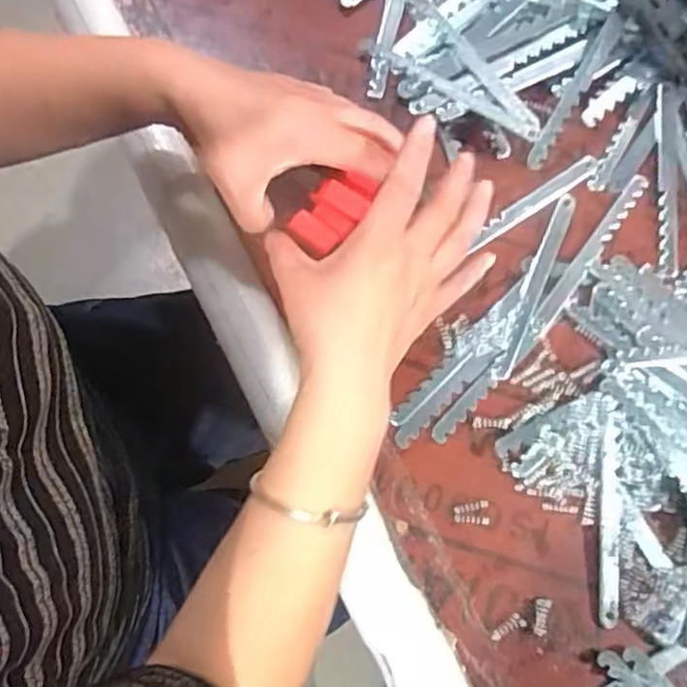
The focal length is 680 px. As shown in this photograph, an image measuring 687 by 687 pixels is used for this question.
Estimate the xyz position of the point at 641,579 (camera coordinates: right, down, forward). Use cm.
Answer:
(18.8, 15.3, 45.8)

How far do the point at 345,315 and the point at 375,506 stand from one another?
138 mm

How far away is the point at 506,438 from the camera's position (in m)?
0.470

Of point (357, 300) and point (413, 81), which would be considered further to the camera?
point (413, 81)

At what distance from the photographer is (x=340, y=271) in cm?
39.0

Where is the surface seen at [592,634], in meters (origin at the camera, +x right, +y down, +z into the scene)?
(0.156, 0.187, 0.448)

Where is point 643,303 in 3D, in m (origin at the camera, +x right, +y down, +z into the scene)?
(0.202, -0.025, 0.505)

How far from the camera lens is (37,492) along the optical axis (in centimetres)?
27.6

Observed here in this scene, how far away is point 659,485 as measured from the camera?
0.472 m

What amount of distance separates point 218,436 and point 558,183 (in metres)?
0.354

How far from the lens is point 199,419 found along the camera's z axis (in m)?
0.606

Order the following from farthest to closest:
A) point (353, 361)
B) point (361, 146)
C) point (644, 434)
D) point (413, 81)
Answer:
point (413, 81)
point (644, 434)
point (361, 146)
point (353, 361)

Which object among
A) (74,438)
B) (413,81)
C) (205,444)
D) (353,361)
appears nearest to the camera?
(74,438)

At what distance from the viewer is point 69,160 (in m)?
1.248

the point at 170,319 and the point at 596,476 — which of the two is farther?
the point at 170,319

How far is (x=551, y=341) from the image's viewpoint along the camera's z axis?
494 mm

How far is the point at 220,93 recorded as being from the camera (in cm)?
40.1

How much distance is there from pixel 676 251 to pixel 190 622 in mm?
420

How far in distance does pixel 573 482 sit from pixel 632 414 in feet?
0.194

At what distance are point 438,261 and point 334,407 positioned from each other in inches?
4.48

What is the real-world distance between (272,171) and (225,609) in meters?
0.254

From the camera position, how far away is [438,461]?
46.4 centimetres

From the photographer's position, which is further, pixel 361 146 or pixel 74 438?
pixel 361 146
